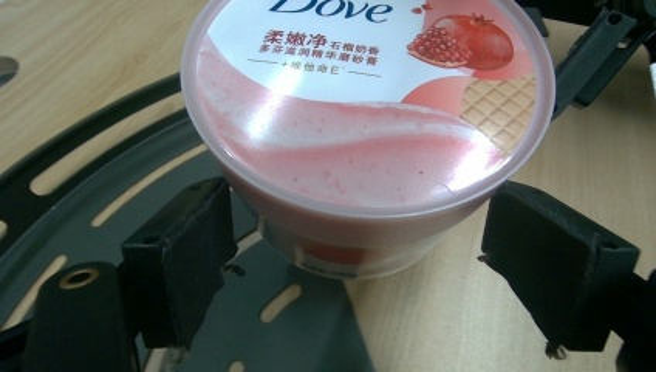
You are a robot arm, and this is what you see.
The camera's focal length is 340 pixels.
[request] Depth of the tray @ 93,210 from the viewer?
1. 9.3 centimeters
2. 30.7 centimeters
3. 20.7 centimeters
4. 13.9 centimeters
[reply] 3.
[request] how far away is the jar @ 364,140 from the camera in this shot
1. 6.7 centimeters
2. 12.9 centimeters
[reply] 1.
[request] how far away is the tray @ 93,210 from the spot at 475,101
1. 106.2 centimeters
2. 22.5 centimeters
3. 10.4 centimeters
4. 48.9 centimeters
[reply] 2.
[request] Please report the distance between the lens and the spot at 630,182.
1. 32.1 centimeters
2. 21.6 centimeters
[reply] 2.
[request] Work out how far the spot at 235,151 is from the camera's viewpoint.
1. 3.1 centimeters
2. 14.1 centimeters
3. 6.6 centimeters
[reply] 3.
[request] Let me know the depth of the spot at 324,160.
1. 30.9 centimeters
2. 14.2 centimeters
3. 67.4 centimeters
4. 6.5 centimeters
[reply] 4.
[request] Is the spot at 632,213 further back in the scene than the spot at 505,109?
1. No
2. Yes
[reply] 2.
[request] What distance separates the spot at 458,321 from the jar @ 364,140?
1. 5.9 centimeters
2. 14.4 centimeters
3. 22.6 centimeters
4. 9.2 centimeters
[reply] 2.
